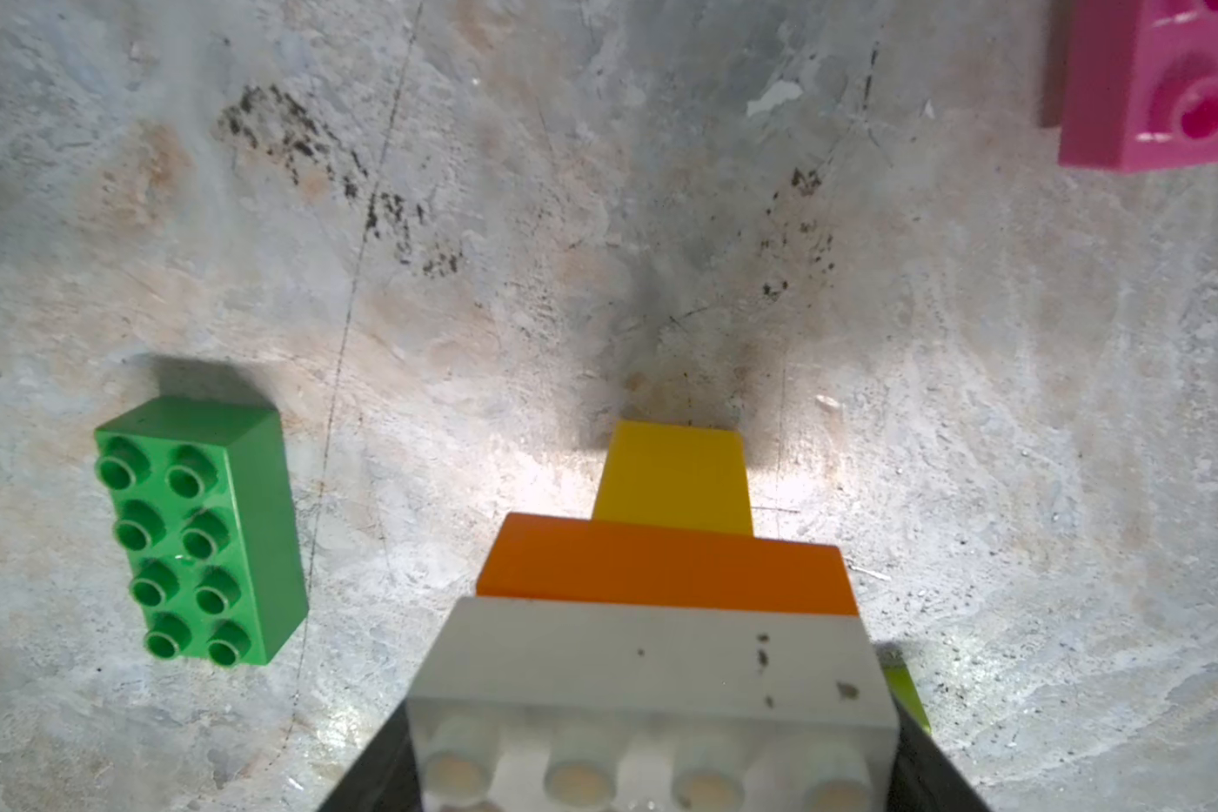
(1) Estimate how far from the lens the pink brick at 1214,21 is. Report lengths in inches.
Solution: Approximately 3.5 inches
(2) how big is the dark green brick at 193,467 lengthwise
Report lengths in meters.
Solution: Approximately 0.066 meters
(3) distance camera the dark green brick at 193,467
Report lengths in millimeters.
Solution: Approximately 134 millimeters
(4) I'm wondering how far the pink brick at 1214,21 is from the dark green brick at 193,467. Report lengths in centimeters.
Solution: Approximately 20.6 centimeters
